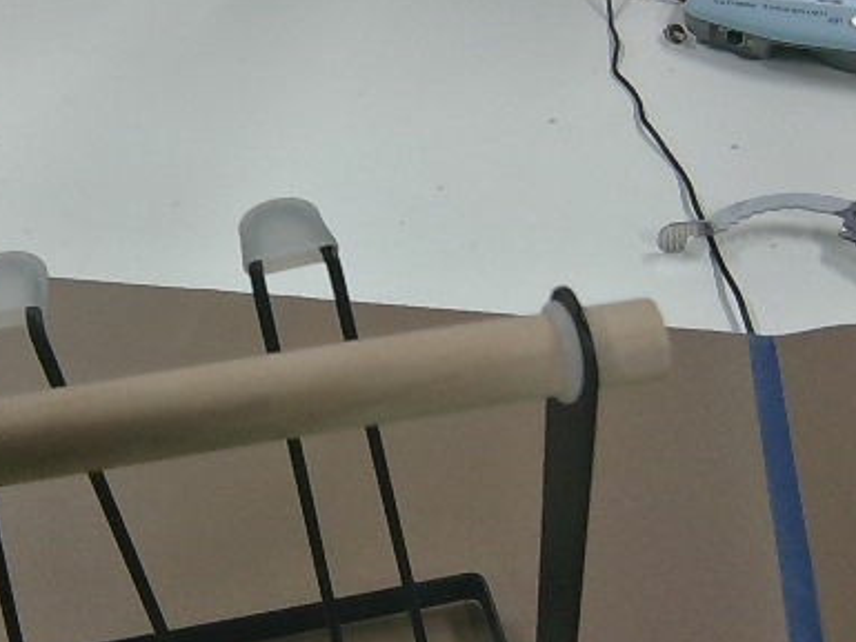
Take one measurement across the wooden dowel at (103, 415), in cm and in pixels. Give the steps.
Real span ≈ 1.3 cm
Opposite edges: (98, 383), (111, 464)
Span in the image = √((111 - 98)² + (464 - 383)²) = 82 px
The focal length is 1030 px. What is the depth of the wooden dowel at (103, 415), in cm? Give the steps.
Depth = focal length · real span / span in the image = 1030 · 1.3 / 82 = 16.3 cm
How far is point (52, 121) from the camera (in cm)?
77.7
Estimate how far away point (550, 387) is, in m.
0.168
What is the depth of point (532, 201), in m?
0.660
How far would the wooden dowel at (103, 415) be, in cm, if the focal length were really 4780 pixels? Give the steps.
Depth = focal length · real span / span in the image = 4780 · 1.3 / 82 = 75.8 cm
